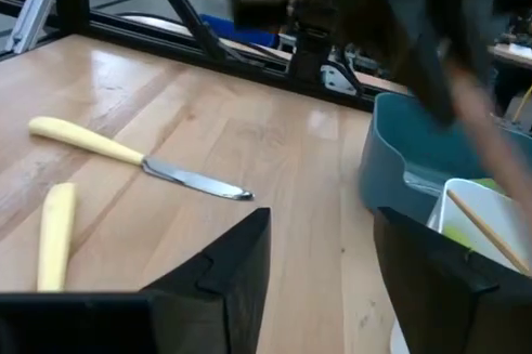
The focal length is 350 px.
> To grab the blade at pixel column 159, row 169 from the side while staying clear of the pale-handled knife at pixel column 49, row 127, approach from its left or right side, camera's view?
right
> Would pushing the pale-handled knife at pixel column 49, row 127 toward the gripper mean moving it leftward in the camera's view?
no
